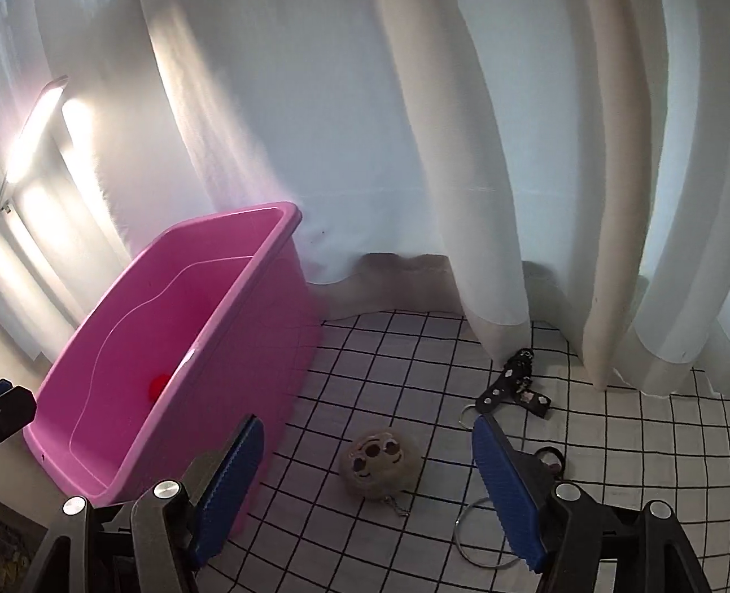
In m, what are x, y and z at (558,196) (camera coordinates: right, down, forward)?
(0.183, -0.101, 0.289)

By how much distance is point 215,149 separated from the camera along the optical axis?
1.136 feet

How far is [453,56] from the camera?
0.589ft

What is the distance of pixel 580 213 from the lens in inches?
10.70

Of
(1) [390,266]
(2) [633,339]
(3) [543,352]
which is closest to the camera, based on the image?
(2) [633,339]

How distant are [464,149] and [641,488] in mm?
350

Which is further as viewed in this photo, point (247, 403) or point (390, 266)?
point (390, 266)

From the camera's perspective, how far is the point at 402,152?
343mm

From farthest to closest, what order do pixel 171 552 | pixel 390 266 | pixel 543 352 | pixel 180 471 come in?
pixel 390 266 → pixel 543 352 → pixel 180 471 → pixel 171 552

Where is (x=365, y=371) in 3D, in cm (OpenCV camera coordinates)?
(0.0, 9.0, 41.2)

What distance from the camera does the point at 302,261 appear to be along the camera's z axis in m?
0.427

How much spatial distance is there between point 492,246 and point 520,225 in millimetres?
92

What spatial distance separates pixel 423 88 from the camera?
0.704 ft

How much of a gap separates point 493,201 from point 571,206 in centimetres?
10.4

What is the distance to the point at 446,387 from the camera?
36.9 centimetres

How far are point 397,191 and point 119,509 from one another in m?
0.372

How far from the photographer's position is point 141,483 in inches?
6.45

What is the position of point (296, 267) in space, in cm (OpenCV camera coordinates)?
(-7.6, -3.3, 38.3)

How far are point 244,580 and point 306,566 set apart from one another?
7.1 cm

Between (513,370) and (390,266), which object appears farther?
(390,266)

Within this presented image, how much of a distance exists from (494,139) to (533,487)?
221 millimetres

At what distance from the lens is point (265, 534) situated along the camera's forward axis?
0.283 meters

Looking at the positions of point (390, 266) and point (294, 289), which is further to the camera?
point (390, 266)
